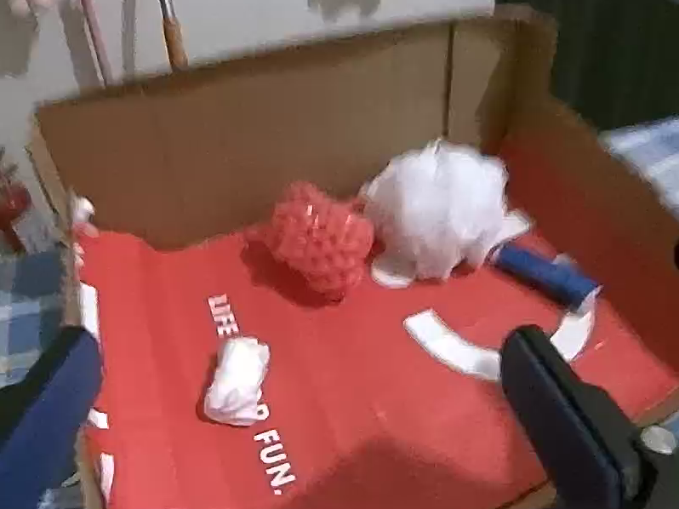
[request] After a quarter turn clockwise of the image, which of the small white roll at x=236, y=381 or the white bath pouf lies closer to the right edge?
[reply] The white bath pouf
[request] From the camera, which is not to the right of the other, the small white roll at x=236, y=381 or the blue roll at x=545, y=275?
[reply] The small white roll
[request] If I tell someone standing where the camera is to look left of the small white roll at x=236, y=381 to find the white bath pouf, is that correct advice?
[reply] No
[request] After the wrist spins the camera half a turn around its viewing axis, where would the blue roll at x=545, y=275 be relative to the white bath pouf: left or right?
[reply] Left
